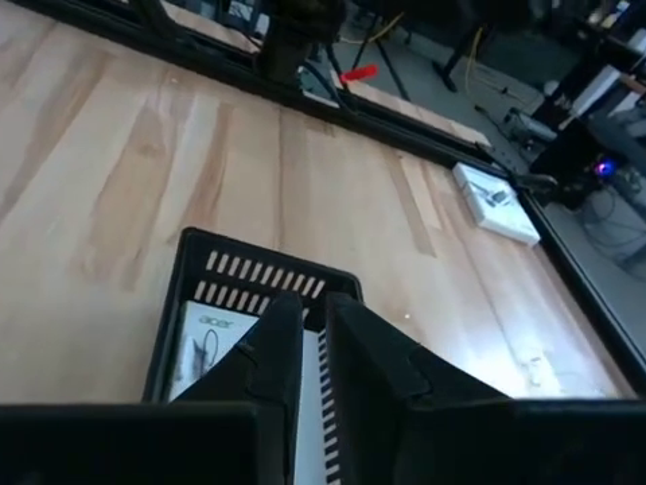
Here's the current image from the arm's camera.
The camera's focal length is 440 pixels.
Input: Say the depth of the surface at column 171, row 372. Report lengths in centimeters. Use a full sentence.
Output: From where the picture was taken, the surface at column 171, row 372 is about 20.8 centimeters away.
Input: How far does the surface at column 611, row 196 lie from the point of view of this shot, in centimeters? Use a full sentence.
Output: Seen from the camera, the surface at column 611, row 196 lies at a depth of 334.9 centimeters.
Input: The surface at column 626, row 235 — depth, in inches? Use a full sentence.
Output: The surface at column 626, row 235 lies at roughly 125.0 inches from the camera.
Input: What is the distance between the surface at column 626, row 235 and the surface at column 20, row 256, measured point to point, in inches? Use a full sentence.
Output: From the surface at column 626, row 235 to the surface at column 20, row 256 it is 145.2 inches.
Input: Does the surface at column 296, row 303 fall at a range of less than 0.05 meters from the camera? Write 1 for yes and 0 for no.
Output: 0
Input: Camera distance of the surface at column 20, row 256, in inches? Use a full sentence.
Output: From the viewpoint of this photo, the surface at column 20, row 256 is 9.4 inches away.
